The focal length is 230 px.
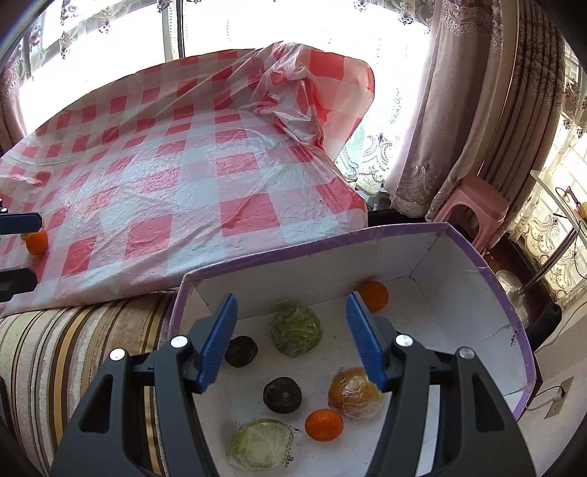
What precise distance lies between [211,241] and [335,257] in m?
0.122

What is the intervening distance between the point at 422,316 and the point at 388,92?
0.894m

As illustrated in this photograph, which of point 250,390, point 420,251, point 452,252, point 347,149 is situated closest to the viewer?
point 250,390

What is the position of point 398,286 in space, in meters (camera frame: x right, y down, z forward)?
(0.156, 0.065, 0.302)

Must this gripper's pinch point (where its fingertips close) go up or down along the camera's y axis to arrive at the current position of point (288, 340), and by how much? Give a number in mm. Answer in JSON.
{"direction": "down", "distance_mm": 70}

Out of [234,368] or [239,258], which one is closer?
[239,258]

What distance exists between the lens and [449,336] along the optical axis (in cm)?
23.8

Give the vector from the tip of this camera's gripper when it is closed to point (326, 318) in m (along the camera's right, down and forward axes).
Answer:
(0.041, 0.060, 0.142)

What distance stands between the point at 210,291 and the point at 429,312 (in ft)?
0.947

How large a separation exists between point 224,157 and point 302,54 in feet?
0.703

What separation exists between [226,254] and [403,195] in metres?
1.086

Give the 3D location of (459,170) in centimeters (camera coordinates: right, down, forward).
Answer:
(71.8, -30.9, 74.6)

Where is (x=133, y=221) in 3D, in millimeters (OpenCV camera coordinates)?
(-190, -25, 221)

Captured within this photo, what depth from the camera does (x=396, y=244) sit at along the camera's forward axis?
241 mm

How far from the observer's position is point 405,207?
1061 mm

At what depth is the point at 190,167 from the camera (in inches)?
11.53

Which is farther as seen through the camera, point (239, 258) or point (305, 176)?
point (305, 176)

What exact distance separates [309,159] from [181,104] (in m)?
0.437

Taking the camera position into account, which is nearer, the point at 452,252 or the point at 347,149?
the point at 452,252

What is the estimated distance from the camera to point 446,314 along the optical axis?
0.810 feet

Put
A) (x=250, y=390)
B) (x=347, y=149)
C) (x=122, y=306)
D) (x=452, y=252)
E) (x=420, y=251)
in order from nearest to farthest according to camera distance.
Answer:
(x=122, y=306) → (x=250, y=390) → (x=452, y=252) → (x=420, y=251) → (x=347, y=149)

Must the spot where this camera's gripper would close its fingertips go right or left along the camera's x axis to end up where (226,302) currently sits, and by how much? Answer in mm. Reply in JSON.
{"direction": "left", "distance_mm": 34}

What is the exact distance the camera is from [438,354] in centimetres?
6.6

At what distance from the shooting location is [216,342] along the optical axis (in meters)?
0.082

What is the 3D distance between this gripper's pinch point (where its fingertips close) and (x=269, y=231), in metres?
0.099

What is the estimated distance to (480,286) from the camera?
196mm

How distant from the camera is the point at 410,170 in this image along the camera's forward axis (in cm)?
93.4
